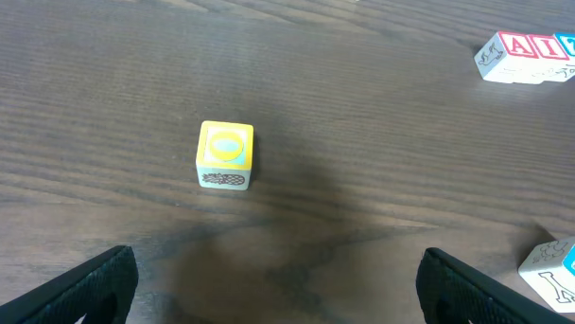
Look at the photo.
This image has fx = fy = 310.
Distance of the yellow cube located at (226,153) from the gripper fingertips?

0.086 m

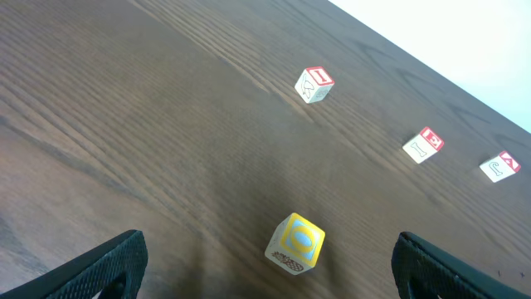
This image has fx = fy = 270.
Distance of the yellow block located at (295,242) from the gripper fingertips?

0.103 m

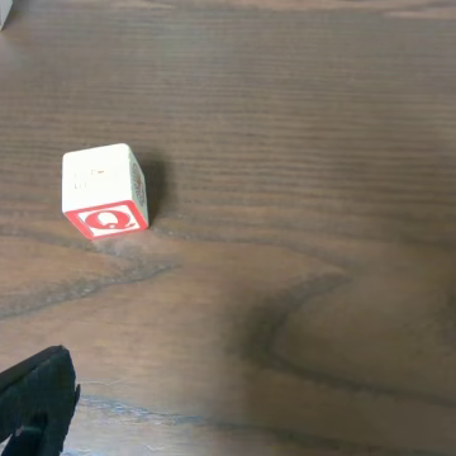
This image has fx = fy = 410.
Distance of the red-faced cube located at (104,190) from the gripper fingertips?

0.118 m

